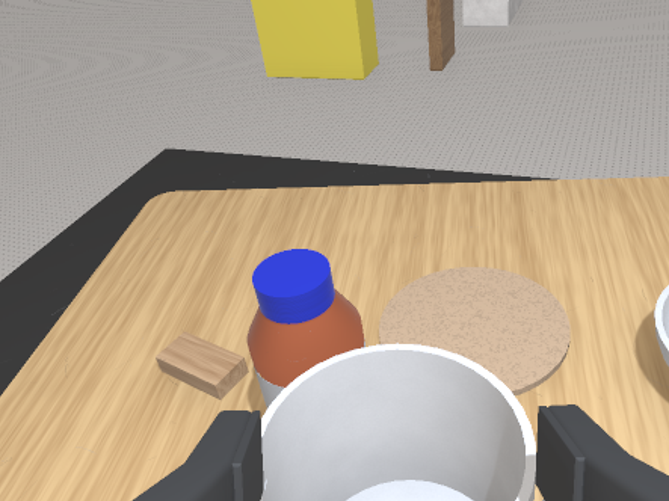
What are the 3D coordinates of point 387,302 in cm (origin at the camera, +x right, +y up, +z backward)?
(3.1, -3.0, -37.0)

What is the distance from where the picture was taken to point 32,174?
2.339 meters

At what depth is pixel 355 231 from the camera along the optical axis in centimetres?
43.4

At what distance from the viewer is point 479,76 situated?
252.1 centimetres

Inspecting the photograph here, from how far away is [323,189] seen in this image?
19.16 inches

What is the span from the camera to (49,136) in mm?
2608

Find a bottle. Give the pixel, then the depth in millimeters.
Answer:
(298, 319), 238 millimeters

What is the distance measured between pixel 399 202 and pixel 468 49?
2533 mm

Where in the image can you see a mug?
(396, 494)

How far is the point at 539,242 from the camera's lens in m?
0.395

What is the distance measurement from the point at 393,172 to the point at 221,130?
2.029m

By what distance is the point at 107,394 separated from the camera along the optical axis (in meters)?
0.342

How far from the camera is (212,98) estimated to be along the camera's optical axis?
8.880 feet

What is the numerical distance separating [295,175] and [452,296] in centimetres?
20.0

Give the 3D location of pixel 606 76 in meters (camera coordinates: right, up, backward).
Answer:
(1.015, 0.650, -2.358)

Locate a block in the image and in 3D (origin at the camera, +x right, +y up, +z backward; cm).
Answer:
(203, 365), at (-6.8, -6.0, -33.3)

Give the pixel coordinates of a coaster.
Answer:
[484,322]

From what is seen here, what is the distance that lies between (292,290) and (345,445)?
0.066m
